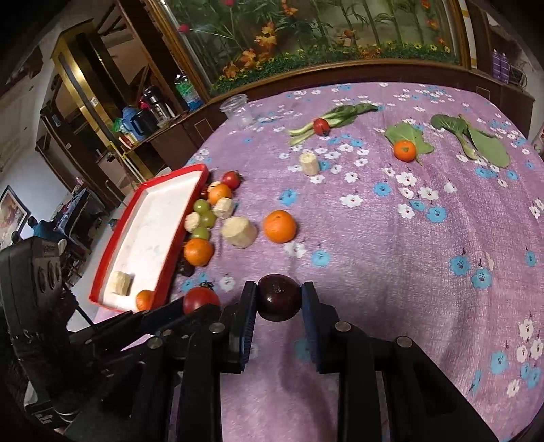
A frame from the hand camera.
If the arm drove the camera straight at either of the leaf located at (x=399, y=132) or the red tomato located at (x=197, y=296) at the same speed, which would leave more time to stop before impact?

the leaf

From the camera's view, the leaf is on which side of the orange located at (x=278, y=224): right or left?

right

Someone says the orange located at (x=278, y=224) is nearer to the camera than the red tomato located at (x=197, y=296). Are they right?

no

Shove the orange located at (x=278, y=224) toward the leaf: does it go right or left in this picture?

right

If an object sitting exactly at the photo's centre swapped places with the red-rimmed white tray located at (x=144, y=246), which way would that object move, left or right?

left

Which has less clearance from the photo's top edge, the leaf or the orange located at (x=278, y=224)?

the leaf

